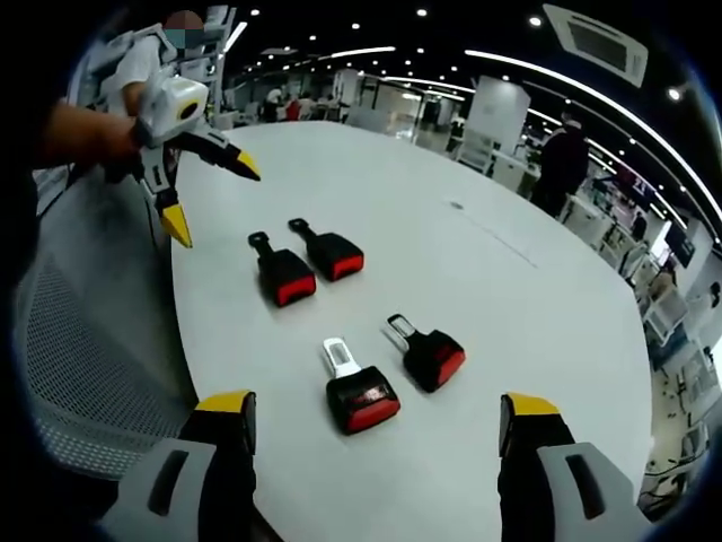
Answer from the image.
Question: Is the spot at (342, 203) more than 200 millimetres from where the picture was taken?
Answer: yes

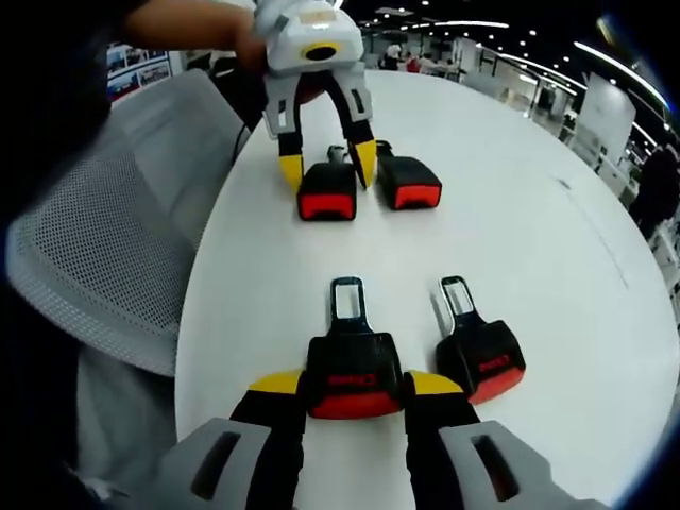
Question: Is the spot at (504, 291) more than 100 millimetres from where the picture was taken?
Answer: yes

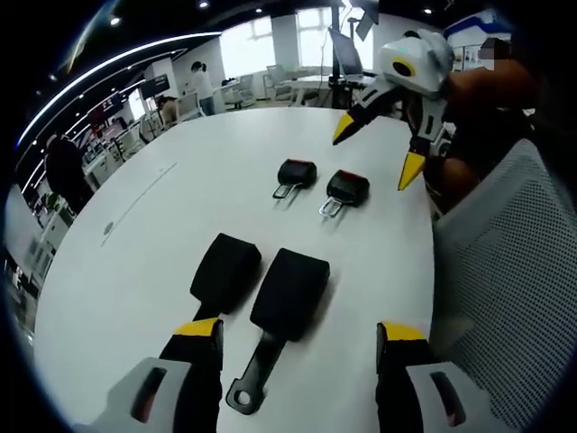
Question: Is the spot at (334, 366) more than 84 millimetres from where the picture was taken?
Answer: yes

